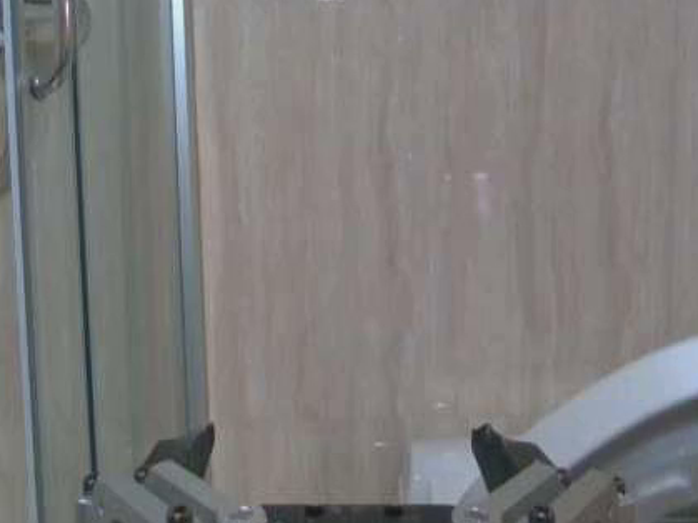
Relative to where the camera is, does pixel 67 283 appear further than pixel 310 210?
No

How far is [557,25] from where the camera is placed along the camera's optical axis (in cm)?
99.9

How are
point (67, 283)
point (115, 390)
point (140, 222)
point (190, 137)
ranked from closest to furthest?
point (67, 283)
point (115, 390)
point (140, 222)
point (190, 137)

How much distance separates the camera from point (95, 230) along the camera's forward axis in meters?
0.631

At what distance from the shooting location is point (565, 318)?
1008mm

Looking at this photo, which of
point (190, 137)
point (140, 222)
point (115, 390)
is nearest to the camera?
point (115, 390)

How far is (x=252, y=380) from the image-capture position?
3.245 feet

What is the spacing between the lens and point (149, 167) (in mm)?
873

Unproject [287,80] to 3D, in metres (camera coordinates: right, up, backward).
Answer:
(-0.119, 0.251, -0.997)

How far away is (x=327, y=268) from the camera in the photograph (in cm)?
99.4

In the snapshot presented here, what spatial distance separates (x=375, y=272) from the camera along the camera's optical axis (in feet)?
3.262

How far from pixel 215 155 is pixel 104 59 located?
0.989 feet

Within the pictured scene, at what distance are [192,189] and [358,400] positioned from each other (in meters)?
0.421

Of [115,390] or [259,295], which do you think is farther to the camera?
[259,295]

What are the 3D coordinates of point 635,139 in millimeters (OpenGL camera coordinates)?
(519, 168, -1009)

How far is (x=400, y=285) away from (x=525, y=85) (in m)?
0.356

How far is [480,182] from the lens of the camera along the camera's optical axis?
100.1 centimetres

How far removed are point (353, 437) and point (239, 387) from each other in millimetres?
223

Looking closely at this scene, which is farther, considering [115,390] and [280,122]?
[280,122]

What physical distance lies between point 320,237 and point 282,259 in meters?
0.077

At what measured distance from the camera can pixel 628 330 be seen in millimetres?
1012

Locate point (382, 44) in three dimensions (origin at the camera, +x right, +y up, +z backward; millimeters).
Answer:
(57, 300, -996)

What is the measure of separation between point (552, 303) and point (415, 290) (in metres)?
0.252
